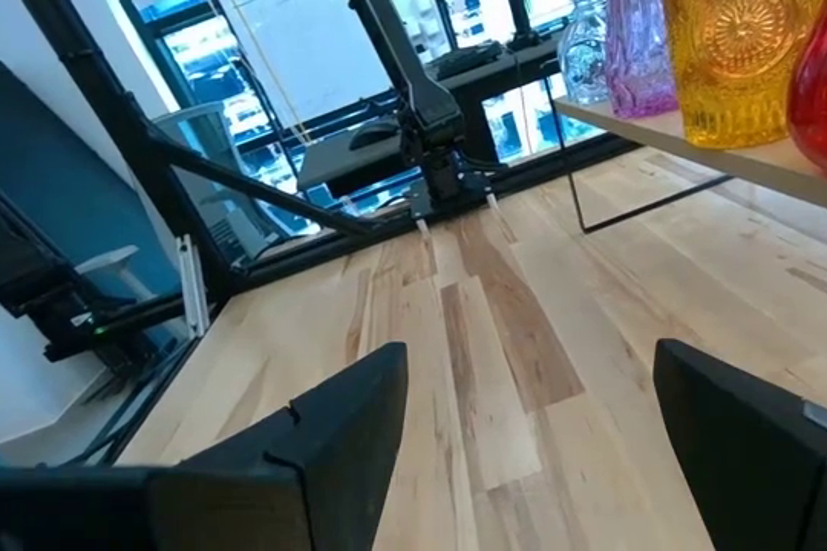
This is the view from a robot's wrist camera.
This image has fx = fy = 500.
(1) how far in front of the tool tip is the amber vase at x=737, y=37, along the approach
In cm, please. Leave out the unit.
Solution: 12.7
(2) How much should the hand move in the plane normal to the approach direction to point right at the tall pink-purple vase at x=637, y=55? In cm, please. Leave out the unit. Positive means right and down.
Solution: [8.5, -7.7]
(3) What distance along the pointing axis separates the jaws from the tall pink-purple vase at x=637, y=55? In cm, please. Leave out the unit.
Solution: 25.0
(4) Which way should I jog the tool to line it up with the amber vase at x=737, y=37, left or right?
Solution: right
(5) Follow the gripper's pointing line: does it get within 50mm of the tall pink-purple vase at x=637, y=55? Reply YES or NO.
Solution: NO.
